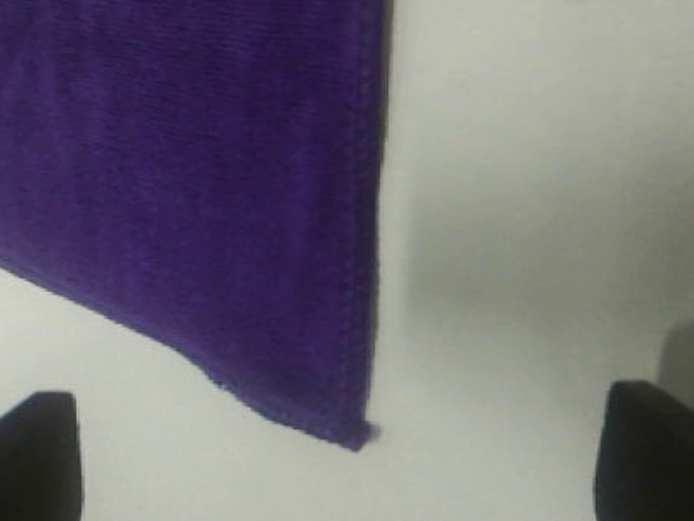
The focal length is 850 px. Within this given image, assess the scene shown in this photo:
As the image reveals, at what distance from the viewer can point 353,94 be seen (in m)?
0.146

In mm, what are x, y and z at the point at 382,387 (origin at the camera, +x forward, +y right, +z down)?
(158, 7, 23)

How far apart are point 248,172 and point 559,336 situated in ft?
0.233

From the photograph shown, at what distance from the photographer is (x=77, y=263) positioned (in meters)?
0.218

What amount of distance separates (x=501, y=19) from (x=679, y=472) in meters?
0.064

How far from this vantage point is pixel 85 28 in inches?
7.56

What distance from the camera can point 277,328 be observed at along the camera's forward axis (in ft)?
0.565

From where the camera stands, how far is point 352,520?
6.77 inches

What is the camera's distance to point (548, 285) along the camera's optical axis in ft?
0.420

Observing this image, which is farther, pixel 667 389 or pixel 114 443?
pixel 114 443

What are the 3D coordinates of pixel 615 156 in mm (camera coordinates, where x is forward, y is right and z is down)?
(116, 36, -14)

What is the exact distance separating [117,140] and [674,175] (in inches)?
5.02

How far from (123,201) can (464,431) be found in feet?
0.326

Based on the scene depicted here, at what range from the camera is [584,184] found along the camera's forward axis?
0.392ft

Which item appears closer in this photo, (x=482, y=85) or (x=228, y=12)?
(x=482, y=85)

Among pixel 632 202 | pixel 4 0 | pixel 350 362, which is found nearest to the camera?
pixel 632 202

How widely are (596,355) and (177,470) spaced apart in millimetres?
122

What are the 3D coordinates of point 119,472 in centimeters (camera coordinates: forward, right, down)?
(23.3, -6.2, 5.8)

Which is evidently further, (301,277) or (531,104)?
(301,277)

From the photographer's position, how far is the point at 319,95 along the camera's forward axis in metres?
0.151

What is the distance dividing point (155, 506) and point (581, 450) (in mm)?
130

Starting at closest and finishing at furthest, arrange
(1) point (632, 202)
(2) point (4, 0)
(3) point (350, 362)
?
(1) point (632, 202), (3) point (350, 362), (2) point (4, 0)

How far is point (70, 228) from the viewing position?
21.6 centimetres
